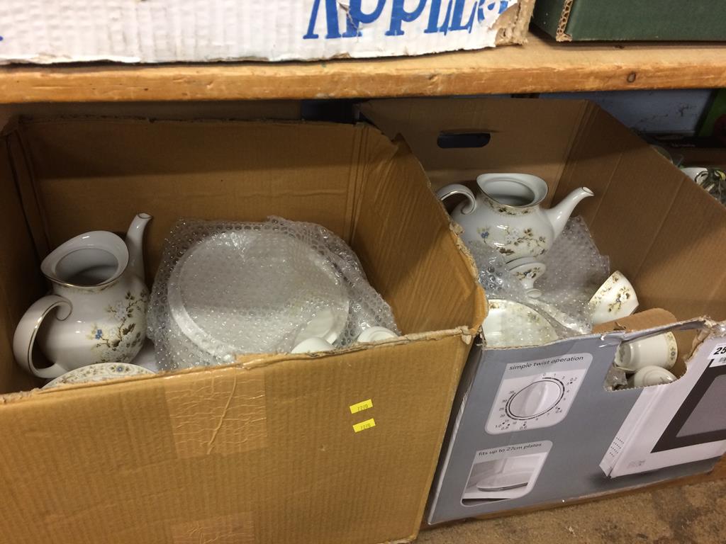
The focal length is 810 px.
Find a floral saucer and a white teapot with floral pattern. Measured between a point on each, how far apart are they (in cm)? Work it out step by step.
Floral saucer: pixel (98, 374), depth ≈ 92.1 cm
White teapot with floral pattern: pixel (88, 303), depth ≈ 93.7 cm
Gap in the image plane ≈ 8.2 cm
Depth gap = 93.7 - 92.1 = 1.6 cm
Straight-line distance = √(gap in the image plane² + depth gap²) = √(8.2² + 1.6²) = 8.4 cm
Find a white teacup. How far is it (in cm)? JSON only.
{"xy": [647, 353], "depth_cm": 100.6}
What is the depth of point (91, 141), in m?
0.986
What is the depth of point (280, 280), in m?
1.095
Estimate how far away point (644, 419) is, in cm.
95.0
